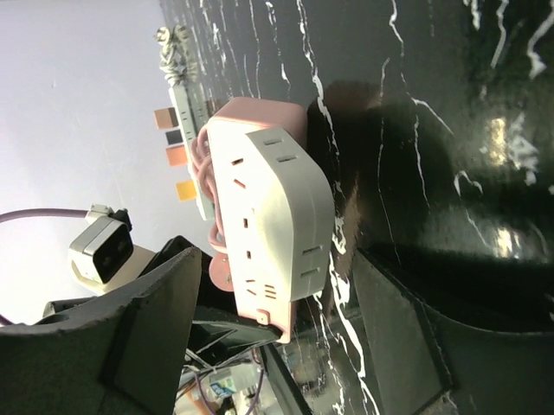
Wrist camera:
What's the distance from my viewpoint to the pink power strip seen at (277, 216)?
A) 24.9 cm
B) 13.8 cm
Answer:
B
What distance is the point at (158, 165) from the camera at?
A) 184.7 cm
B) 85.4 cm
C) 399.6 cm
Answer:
B
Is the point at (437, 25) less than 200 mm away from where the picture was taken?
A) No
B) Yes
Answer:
B
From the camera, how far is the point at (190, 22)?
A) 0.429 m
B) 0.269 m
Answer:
A
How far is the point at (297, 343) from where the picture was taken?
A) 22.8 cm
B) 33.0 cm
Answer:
B
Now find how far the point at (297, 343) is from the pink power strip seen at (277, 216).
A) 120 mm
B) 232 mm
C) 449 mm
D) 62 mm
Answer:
B
